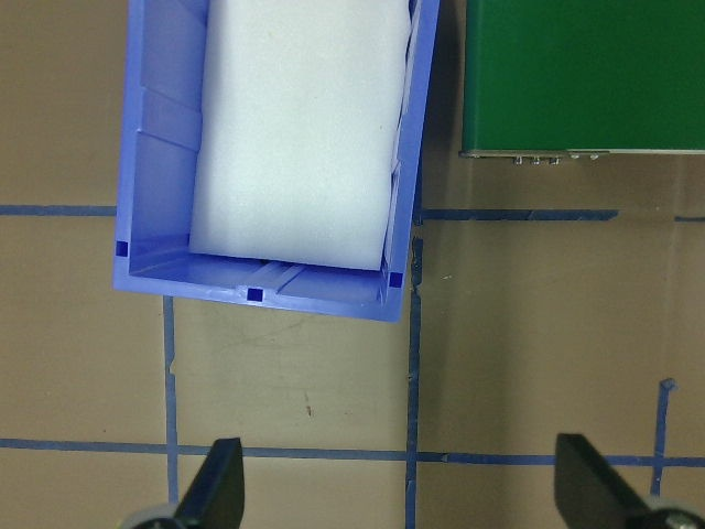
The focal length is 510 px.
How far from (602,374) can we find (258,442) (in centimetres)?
34.3

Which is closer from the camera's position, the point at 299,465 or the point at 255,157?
the point at 255,157

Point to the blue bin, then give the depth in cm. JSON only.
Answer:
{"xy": [153, 165], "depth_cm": 37.1}

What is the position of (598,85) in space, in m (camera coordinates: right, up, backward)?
(0.184, 0.137, -0.388)

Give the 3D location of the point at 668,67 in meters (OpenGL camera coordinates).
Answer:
(0.235, 0.149, -0.384)

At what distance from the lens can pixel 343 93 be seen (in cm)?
43.2

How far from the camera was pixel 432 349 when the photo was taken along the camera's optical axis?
0.492m

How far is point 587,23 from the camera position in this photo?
1.253ft

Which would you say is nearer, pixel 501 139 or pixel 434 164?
pixel 501 139

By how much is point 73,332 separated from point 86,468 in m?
0.146

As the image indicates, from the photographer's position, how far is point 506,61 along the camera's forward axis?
0.389 meters

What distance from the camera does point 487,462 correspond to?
503mm

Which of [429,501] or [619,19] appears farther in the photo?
[429,501]

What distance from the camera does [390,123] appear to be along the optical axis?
0.434 metres

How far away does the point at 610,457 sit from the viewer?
496mm

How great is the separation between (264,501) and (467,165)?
0.391 m

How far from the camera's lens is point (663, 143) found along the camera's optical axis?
390 mm

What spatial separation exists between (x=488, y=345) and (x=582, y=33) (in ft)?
0.906
